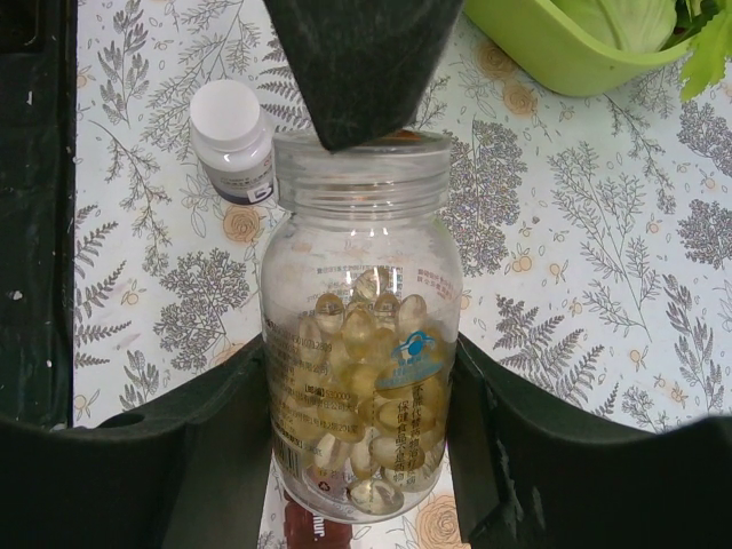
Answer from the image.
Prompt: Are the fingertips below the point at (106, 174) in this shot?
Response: Yes.

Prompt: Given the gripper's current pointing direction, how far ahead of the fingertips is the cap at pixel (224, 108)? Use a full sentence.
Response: Projected onto the approach axis, the distance from the fingertips to the cap at pixel (224, 108) comes to 0.15 m.

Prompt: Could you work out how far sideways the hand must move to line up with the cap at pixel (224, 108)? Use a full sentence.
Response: Laterally, the cap at pixel (224, 108) lies away from the gripper tips by 0.08 m left.

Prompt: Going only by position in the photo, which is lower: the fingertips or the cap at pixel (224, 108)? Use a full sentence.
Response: The fingertips are lower in the photo.

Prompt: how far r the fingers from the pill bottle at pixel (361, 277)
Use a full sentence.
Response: Right now, the pill bottle at pixel (361, 277) is 0.06 m from the gripper tips.

